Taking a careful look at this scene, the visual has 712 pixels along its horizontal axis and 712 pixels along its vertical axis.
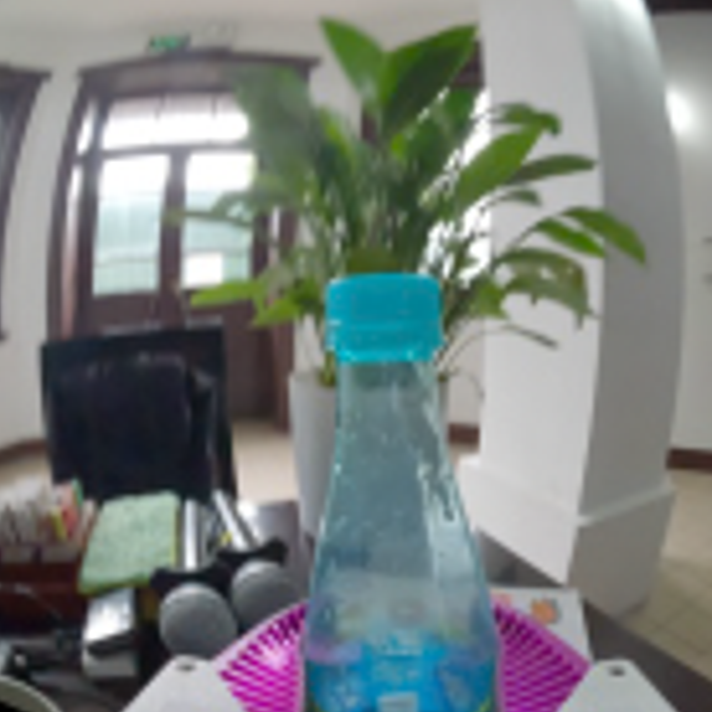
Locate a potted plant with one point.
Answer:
(451, 167)

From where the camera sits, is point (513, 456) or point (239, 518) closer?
point (239, 518)

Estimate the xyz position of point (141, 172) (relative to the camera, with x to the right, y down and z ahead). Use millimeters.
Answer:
(-1731, -1519, 3102)

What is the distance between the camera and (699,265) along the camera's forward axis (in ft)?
7.864

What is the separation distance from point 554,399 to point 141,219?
10.784 ft

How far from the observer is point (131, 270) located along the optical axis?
10.463 feet

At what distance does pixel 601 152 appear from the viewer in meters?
0.853

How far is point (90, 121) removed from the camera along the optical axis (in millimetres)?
2704

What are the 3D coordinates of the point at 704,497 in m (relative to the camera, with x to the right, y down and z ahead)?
(1.950, 0.732, 1.875)

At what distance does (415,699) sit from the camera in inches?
3.01

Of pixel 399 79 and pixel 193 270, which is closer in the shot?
pixel 399 79

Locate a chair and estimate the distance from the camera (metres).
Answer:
[141, 415], 0.758 metres

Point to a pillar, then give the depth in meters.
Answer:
[632, 188], 0.901 meters

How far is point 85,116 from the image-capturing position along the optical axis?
2.570 m

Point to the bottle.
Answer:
(389, 570)

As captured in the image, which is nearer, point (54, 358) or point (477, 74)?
point (54, 358)

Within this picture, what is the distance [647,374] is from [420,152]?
0.923 metres

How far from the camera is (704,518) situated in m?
1.645

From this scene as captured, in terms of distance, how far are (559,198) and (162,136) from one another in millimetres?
3305

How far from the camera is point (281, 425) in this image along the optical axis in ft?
11.595

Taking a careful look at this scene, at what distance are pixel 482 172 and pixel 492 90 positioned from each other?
1.069 metres
